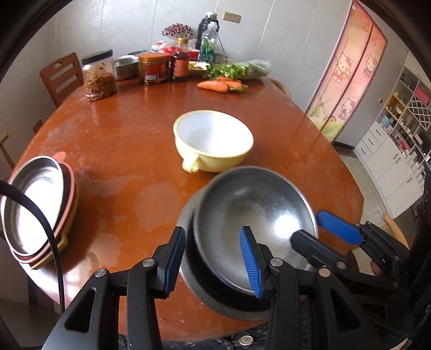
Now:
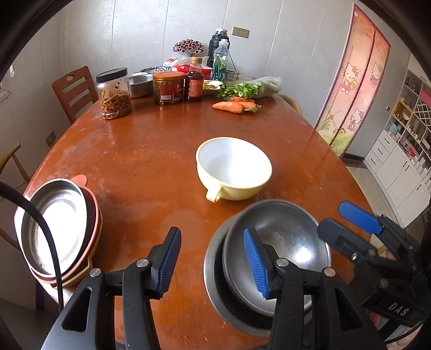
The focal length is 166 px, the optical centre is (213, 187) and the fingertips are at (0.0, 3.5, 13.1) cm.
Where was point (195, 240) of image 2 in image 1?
[170, 213]
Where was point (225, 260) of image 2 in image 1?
[196, 234]
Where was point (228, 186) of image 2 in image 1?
[205, 155]
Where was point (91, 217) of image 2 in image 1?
[67, 191]
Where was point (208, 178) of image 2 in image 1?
[185, 147]
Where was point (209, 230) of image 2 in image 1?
[184, 201]
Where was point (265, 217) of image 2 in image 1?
[243, 186]
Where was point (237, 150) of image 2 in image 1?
[218, 123]
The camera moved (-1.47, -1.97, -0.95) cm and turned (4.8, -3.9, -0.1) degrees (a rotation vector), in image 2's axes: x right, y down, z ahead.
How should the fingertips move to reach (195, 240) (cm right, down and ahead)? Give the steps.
In image 1: (170, 213)
Lens distortion: small
With the camera's turn undone = (170, 213) rotated by (-4.8, 3.9, 0.1) degrees = (181, 227)
Disparity in x = 181 - 195 = -14 px
Pixels from centre = 181 - 213 = -32 px
Depth = (focal length · move right - pixels from centre · move ahead) / disparity = (166 · (-1.47) - (-32) · (-0.95)) / (-14) = (-244.02 - 30.4) / (-14) = -274.42 / (-14) = 19.6 cm
Right of the camera ≈ -2.2 cm
Down from the camera ≈ 6.5 cm
Offset = (right, down, depth) - fingertips = (-2.2, 6.5, 19.6) - (0.0, 3.5, 13.1) = (-2.2, 3.0, 6.5) cm
Would closing now pinch that exact spot? no
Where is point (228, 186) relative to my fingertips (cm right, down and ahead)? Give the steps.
In image 1: (205, 155)
Lens distortion: small
With the camera's turn undone = (205, 155) rotated by (-4.8, 3.9, 0.1) degrees = (216, 169)
Disparity in y = 169 - 186 = -17 px
Pixels from centre = 169 - 187 = -18 px
Depth = (focal length · move down - pixels from centre · move ahead) / disparity = (166 · (-1.97) - (-18) · (-0.95)) / (-17) = (-327.02 - 17.1) / (-17) = -344.12 / (-17) = 20.2 cm
Right of the camera = (x - centre x) · depth / focal length = (228 - 213) · 20.2 / 166 = 1.8 cm
Down from the camera = (y - centre y) · depth / focal length = (186 - 187) · 20.2 / 166 = -0.1 cm
Offset = (right, down, depth) - fingertips = (1.8, -0.1, 20.2) - (0.0, 3.5, 13.1) = (1.8, -3.6, 7.1) cm
Would closing now pinch that exact spot? no
